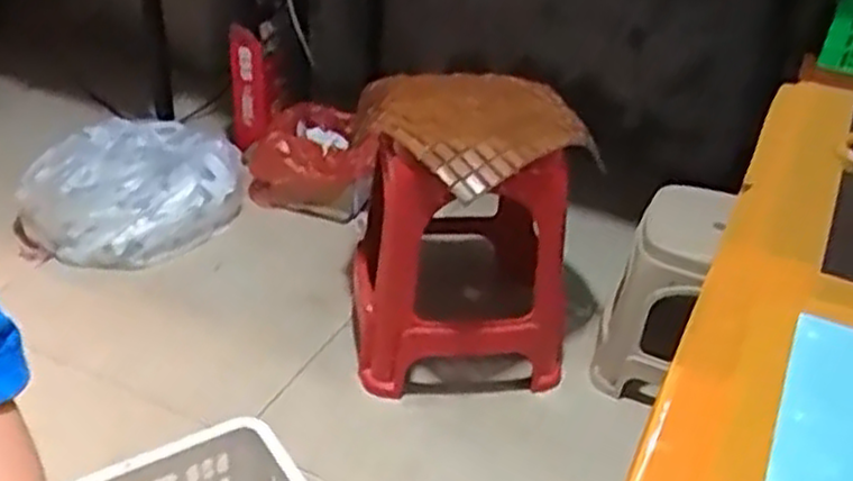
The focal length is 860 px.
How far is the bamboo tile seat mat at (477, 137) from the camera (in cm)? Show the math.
Endpoints: (353, 143), (596, 144)
Actual size ≈ 35.4 cm
Apparent size = √((596 - 353)² + (144 - 143)²) = 243 px
Depth = focal length · actual size / apparent size = 860 · 35.4 / 243 = 125.3 cm
